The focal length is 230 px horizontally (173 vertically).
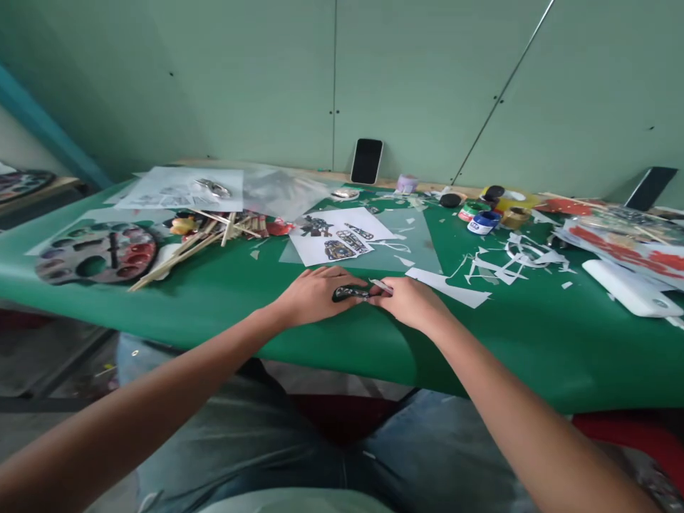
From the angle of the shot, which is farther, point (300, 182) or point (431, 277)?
point (300, 182)

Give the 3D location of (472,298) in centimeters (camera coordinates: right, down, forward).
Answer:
(21.5, 9.3, 36.8)

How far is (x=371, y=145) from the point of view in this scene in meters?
0.668

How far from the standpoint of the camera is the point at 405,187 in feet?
2.117

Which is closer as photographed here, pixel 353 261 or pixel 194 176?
pixel 353 261

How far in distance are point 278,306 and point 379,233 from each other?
30.2 centimetres

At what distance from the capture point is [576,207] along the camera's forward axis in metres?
0.629

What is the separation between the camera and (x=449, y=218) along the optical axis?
0.584 meters

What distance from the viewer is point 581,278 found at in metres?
0.432

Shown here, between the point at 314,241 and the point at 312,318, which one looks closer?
the point at 312,318

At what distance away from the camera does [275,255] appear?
432 millimetres

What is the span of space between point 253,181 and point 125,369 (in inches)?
22.52

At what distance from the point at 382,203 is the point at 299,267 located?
13.98 inches

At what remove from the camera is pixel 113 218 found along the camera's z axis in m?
0.506

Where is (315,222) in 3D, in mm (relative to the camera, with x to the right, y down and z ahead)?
(-58, -98, 519)

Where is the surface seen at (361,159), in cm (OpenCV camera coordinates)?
(6.0, -37.4, 68.3)

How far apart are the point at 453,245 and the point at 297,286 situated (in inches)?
13.92

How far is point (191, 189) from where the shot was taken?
571 millimetres

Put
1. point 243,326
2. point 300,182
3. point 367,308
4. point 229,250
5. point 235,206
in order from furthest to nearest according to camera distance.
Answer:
point 300,182, point 235,206, point 229,250, point 367,308, point 243,326

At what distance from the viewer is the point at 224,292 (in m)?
0.365

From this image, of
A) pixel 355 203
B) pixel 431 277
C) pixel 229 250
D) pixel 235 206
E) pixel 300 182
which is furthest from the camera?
pixel 300 182

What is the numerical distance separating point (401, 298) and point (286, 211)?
384mm

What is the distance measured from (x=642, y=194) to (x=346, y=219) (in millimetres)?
949
